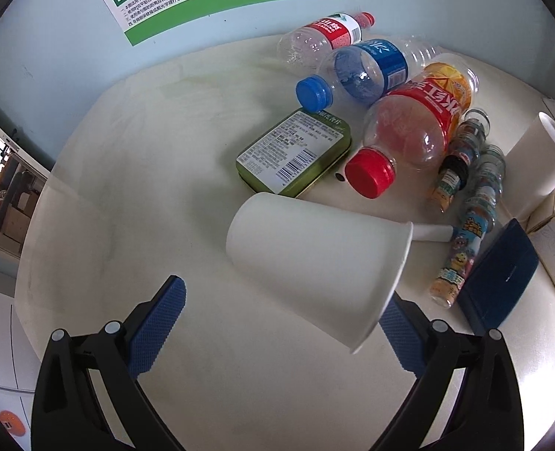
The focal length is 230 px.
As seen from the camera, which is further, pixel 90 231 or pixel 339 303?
pixel 90 231

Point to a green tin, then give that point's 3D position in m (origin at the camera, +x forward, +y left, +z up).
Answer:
(295,152), at (0.181, -0.014, 0.060)

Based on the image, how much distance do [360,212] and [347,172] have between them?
4.0 cm

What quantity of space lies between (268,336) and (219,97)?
29.1 cm

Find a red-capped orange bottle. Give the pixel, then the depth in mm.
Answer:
(413, 132), 133 mm

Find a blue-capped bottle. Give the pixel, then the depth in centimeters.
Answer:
[354, 74], 17.6 centimeters

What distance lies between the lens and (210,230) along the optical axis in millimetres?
198

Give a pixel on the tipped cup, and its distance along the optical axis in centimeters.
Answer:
(313, 261), 11.0 centimeters

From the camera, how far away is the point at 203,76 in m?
0.31

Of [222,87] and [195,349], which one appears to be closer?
[195,349]

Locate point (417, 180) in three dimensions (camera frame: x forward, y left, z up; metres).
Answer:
(0.171, -0.122, 0.038)

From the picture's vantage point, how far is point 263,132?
22.8cm

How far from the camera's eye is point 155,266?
19.7cm

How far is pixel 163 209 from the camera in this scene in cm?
21.9

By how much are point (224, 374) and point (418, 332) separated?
148 millimetres

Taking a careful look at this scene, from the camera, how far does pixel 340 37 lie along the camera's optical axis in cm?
20.7

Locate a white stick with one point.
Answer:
(430,232)

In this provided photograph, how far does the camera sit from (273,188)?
0.17 m

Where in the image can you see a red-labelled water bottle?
(324, 36)

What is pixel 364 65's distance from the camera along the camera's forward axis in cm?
16.2

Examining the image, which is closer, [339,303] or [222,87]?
[339,303]

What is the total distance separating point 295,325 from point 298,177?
0.364ft

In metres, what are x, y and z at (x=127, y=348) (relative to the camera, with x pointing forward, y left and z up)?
(0.059, 0.053, -0.044)
